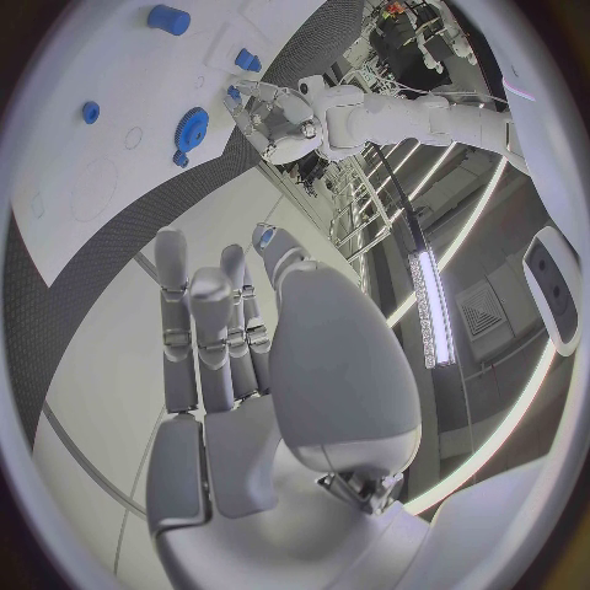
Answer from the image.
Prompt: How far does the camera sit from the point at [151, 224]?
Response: ~244 millimetres

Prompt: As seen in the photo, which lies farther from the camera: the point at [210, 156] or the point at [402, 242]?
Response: the point at [402, 242]

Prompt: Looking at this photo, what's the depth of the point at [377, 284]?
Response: ~2865 millimetres

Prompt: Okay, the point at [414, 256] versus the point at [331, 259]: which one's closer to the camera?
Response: the point at [414, 256]

